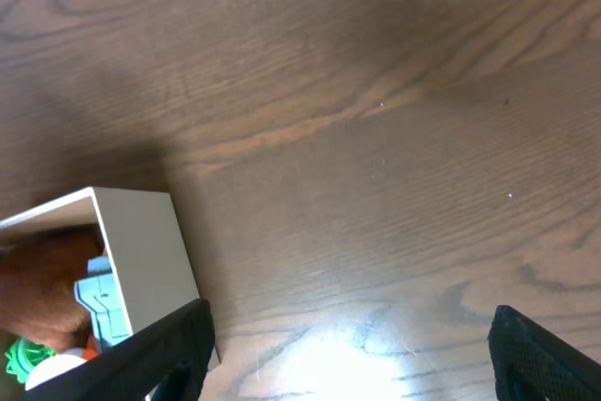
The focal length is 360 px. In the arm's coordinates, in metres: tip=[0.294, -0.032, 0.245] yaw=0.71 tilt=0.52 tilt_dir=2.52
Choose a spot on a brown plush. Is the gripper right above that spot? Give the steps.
Brown plush: at (42, 315)
Spot straight below the gripper: (385, 256)
Offset right in the picture ≈ -0.288 m
Offset up in the picture ≈ -0.051 m
Picture right, in the arm's axes = (cos(yaw), sin(yaw)) = (cos(0.71), sin(0.71)) = (0.758, 0.652)
Picture up, in the arm's axes = (-sin(yaw), cos(yaw)) = (-0.652, 0.758)
Move = offset right × picture right + offset up × picture up = -0.288 × (0.758, 0.652) + (-0.051) × (-0.652, 0.758) = (-0.185, -0.226) m
Target = tip + move = (0.294, -0.032) + (-0.185, -0.226) = (0.109, -0.258) m
Distance to move = √((-0.185)² + (-0.226)²) = 0.292 m
Lined up (within 0.02 m)? 0.292 ≥ 0.02, so no
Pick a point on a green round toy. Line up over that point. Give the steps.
Green round toy: at (27, 352)
Spot straight below the gripper: (385, 256)
Offset right in the picture ≈ -0.333 m
Offset up in the picture ≈ -0.093 m
Picture right, in the arm's axes = (cos(yaw), sin(yaw)) = (cos(0.71), sin(0.71)) = (0.758, 0.652)
Picture up, in the arm's axes = (-sin(yaw), cos(yaw)) = (-0.652, 0.758)
Move = offset right × picture right + offset up × picture up = -0.333 × (0.758, 0.652) + (-0.093) × (-0.652, 0.758) = (-0.192, -0.288) m
Target = tip + move = (0.294, -0.032) + (-0.192, -0.288) = (0.102, -0.320) m
Distance to move = √((-0.192)² + (-0.288)²) = 0.346 m
Lined up to begin with (within 0.02 m)? 0.346 ≥ 0.02, so no
